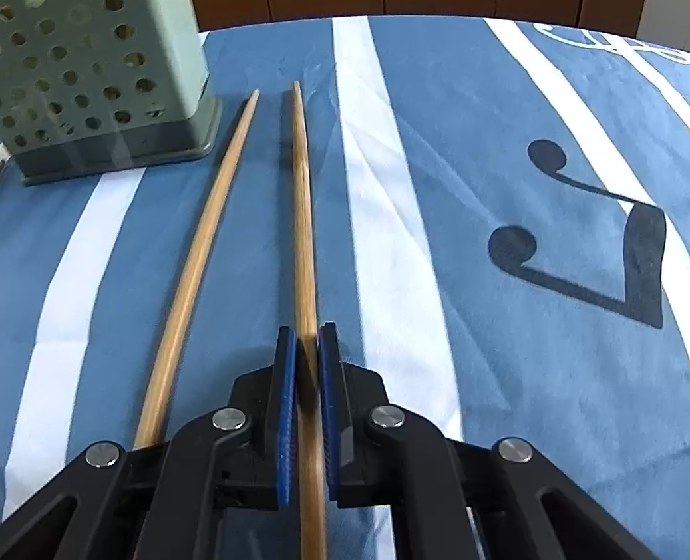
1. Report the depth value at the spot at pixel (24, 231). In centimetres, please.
16.8 centimetres
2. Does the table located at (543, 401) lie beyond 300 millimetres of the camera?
Nope
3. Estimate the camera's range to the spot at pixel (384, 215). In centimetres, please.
16.5 centimetres
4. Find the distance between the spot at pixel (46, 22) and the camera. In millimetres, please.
113 millimetres
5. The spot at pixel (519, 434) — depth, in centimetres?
11.4 centimetres
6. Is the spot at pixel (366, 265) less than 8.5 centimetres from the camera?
Nope
